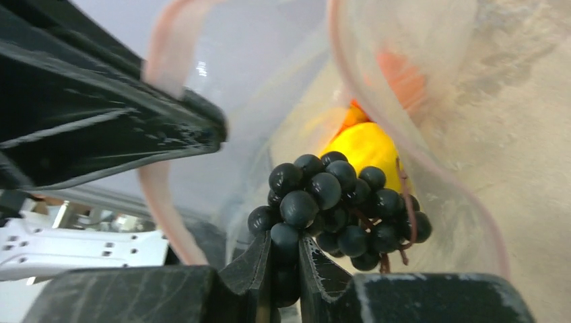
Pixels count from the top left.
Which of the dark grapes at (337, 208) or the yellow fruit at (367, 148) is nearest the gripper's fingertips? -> dark grapes
